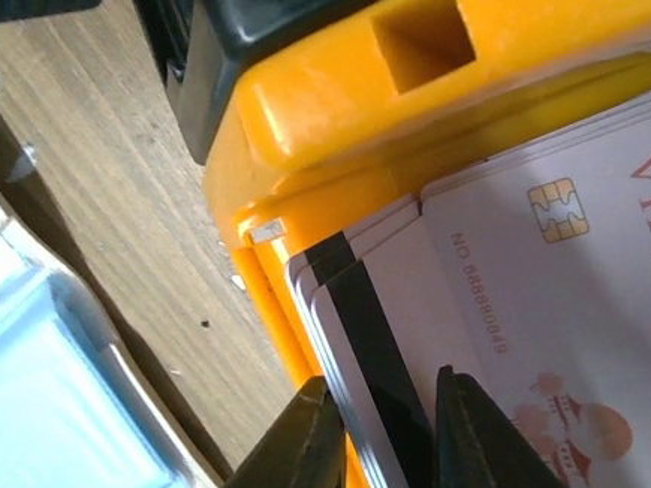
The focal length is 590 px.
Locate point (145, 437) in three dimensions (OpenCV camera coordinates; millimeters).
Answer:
(-47, 51, 163)

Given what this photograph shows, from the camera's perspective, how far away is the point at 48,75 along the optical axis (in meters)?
0.16

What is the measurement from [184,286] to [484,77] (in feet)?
0.41

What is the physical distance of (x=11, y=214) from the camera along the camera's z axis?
16.8 cm

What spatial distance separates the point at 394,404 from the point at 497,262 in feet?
0.13

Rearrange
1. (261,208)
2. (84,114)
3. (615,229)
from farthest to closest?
(84,114)
(615,229)
(261,208)

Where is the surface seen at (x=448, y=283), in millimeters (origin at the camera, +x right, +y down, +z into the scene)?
(25, 8, 118)

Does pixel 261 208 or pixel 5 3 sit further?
pixel 5 3

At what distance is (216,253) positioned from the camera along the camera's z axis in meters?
0.15

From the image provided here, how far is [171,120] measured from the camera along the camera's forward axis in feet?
0.49

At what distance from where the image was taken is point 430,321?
0.11 meters

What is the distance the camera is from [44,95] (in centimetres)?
16.2

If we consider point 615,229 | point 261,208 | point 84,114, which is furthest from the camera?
point 84,114

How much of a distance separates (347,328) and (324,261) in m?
0.01

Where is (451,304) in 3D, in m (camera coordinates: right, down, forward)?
(0.025, 0.012, 0.117)

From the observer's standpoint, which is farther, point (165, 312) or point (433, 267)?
point (165, 312)

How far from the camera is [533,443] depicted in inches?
4.71

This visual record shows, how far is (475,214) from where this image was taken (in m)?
0.11

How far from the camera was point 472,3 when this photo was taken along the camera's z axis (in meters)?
0.04

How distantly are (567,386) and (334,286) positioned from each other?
5.8cm

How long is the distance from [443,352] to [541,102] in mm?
50
